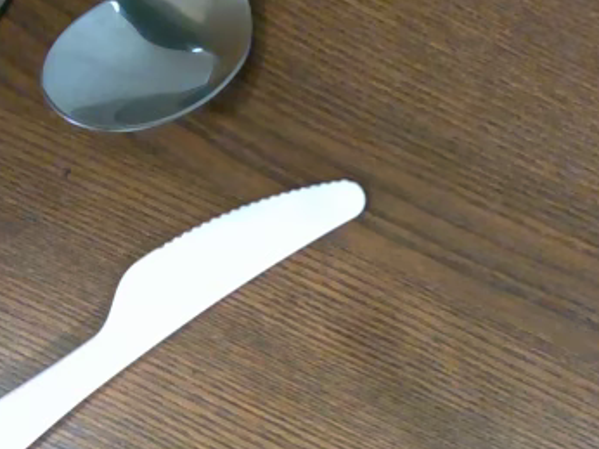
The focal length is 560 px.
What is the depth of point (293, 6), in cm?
16.6
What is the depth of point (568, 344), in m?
0.160
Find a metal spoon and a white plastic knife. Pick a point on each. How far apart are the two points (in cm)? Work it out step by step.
Metal spoon: at (144, 58), depth ≈ 16.1 cm
White plastic knife: at (206, 264), depth ≈ 16.0 cm
Difference across the image ≈ 6.2 cm
Depth difference = 16.1 - 16.0 = 0.1 cm
Total distance = √(difference across the image² + depth difference²) = √(6.2² + 0.1²) = 6.2 cm
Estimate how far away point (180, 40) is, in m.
0.161
